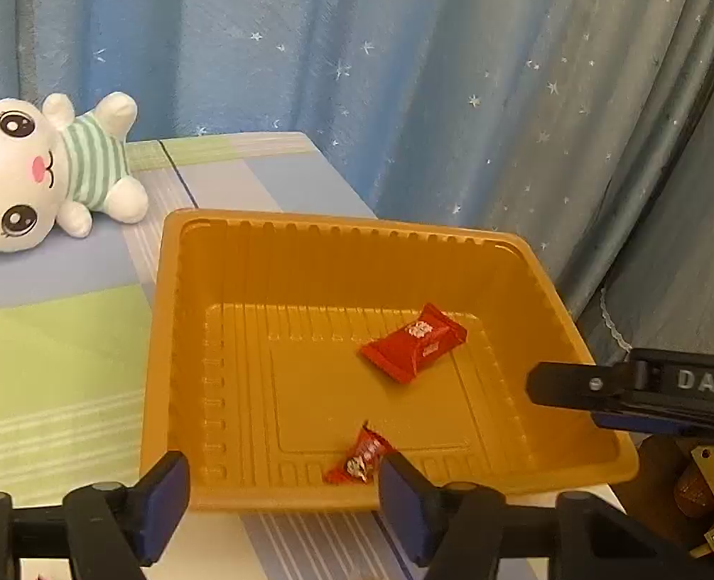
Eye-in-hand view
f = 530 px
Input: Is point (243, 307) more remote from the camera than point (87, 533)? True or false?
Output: true
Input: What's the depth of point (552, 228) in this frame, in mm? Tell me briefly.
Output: Depth: 1183 millimetres.
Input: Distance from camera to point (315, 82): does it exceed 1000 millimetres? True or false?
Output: false
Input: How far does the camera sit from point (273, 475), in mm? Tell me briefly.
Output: About 288 millimetres from the camera.
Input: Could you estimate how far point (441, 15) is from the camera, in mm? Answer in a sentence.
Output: I'd estimate 728 millimetres.
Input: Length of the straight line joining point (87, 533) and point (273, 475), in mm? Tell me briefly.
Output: Around 227 millimetres.
